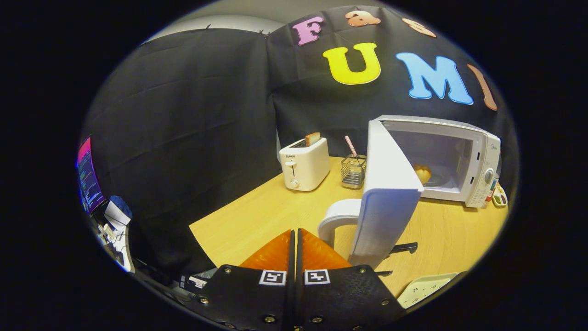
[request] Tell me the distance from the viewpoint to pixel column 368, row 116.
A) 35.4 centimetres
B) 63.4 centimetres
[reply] B) 63.4 centimetres
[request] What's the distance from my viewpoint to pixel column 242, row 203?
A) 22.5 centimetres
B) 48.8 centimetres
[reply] B) 48.8 centimetres
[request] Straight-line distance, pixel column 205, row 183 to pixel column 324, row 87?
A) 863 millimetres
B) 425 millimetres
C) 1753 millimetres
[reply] A) 863 millimetres
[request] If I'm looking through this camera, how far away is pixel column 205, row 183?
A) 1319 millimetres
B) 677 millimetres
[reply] B) 677 millimetres
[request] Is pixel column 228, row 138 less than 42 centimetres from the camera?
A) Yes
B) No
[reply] B) No
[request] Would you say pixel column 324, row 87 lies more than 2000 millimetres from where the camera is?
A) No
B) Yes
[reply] A) No
